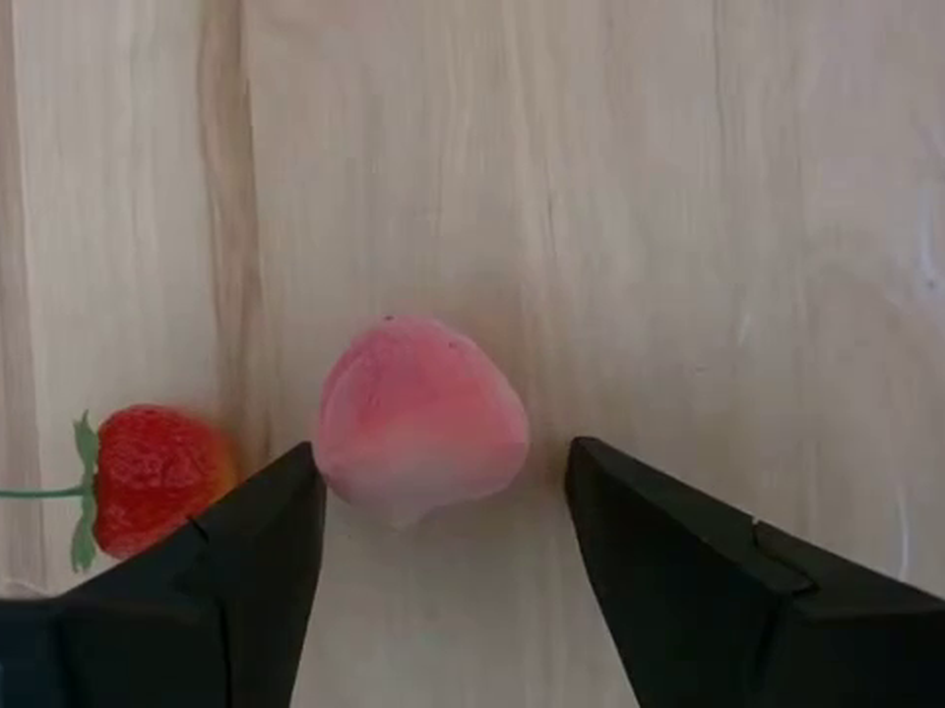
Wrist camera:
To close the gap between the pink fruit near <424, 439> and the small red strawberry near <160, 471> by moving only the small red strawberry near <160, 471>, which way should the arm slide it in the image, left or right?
Right.

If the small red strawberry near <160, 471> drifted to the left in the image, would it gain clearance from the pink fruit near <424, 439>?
Yes.

